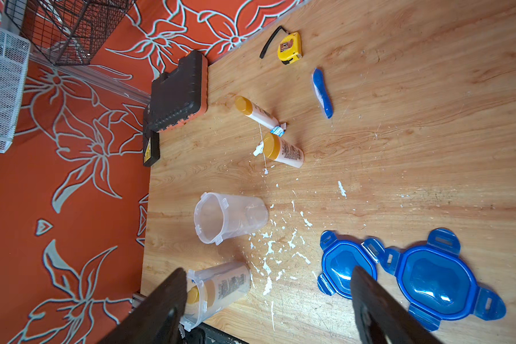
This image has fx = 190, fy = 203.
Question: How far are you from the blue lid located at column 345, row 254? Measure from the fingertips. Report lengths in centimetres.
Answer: 27.5

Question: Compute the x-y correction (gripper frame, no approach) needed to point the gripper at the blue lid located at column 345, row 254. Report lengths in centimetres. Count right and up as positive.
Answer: (12.5, -17.9)

